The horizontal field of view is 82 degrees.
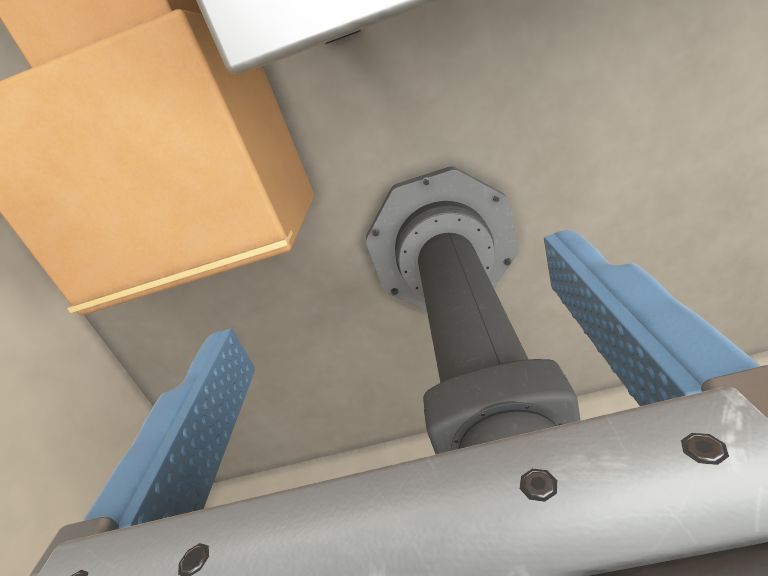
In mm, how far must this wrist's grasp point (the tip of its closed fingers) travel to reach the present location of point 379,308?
1372

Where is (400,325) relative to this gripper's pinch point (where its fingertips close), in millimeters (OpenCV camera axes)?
(57, 126, 1405)

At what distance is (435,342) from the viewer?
2.941 feet

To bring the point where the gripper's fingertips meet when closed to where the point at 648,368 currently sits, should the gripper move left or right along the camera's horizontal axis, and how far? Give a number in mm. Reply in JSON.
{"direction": "right", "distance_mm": 52}

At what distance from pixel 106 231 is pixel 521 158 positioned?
1088 mm

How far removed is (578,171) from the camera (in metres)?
1.31

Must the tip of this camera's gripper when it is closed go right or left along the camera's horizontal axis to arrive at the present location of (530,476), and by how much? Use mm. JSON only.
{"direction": "right", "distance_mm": 18}

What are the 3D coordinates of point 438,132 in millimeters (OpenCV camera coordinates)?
(155, -443, 1252)

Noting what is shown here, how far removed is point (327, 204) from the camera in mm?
1348

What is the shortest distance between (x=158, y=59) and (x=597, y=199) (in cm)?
120.9

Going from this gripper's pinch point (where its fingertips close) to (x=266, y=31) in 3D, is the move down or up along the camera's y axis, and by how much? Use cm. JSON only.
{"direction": "up", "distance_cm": 29.4}

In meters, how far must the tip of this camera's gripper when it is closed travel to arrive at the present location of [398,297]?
1.30

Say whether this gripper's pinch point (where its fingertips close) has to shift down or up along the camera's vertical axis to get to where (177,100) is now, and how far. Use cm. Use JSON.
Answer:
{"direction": "up", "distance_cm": 35.7}

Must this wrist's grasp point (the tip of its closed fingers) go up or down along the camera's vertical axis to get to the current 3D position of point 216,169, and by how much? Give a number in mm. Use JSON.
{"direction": "up", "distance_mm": 244}

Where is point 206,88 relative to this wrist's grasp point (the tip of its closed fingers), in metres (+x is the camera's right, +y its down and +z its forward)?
(-0.329, -0.375, 0.655)

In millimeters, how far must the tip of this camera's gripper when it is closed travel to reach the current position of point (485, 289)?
838

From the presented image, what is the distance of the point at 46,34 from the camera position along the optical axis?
90.4 centimetres

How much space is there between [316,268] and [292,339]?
303mm

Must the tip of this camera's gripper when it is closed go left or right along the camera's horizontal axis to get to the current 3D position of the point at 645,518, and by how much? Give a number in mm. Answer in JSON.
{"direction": "right", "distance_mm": 28}

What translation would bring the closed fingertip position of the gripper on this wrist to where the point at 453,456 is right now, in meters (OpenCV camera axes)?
(0.009, 0.018, -0.089)
